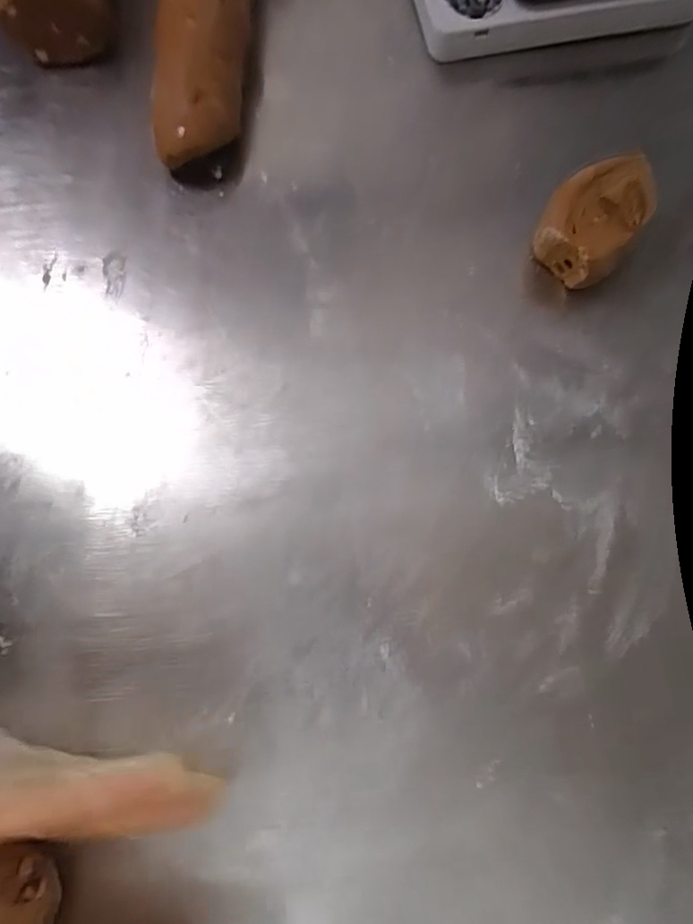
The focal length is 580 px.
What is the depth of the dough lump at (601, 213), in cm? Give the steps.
Opposite edges: (642, 154), (552, 276)
True size ≈ 7.9 cm
Size in pixels = √((642 - 552)² + (276 - 154)²) = 152 px
Distance = focal length × true size / size in pixels = 580 × 7.9 / 152 = 30.1 cm
